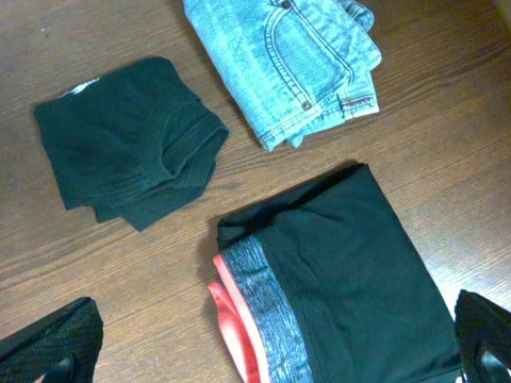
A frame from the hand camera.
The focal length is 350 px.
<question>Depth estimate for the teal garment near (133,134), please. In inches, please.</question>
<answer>About 13.3 inches.</answer>
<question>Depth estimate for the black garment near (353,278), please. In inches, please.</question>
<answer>About 13.2 inches.</answer>
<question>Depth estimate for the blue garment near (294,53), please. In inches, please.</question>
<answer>About 13.8 inches.</answer>
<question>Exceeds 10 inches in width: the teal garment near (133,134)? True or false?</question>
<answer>False</answer>
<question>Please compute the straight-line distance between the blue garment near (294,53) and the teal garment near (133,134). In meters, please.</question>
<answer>The distance is about 0.180 meters.</answer>
